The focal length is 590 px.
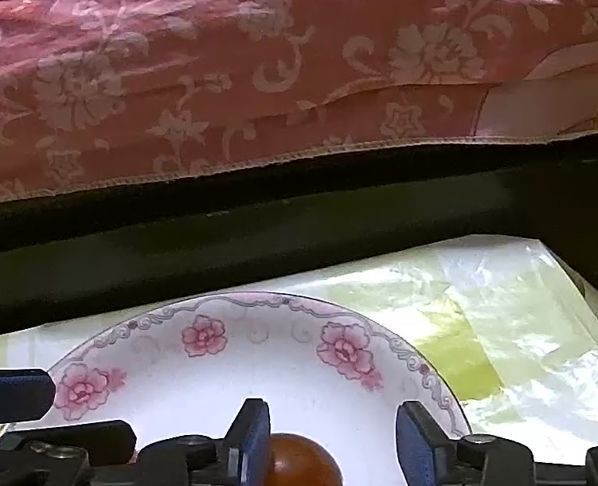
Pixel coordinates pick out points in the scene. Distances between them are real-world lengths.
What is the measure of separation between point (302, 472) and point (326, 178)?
14.9 centimetres

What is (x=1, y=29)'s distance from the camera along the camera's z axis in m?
0.25

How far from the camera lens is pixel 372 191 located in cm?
27.8

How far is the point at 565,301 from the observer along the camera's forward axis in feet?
0.82

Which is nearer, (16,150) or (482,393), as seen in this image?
(482,393)

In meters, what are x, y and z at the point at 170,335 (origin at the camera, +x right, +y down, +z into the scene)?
(-0.056, 0.039, 0.249)

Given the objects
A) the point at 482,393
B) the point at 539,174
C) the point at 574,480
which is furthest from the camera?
the point at 539,174

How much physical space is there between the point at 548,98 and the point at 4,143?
26.5cm

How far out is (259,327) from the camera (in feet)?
0.81

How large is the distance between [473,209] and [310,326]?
0.359 ft

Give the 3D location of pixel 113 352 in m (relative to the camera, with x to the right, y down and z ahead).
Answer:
(-0.081, 0.046, 0.243)

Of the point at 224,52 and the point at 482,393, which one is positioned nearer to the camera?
the point at 482,393

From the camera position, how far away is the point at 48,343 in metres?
0.28

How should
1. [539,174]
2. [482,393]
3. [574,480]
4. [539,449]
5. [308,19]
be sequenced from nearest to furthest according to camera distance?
[574,480] < [539,449] < [482,393] < [308,19] < [539,174]

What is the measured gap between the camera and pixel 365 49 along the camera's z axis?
0.833 feet

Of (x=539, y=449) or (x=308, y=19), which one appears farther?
(x=308, y=19)

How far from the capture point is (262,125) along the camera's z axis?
273 mm

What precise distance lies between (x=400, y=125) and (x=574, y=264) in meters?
0.14

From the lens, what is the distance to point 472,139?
0.876ft

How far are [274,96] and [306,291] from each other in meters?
0.09

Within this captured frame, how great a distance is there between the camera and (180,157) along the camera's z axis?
0.28m

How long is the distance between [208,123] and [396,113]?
0.287 ft

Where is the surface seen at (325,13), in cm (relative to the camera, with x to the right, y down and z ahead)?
(1.1, -10.1, 24.7)
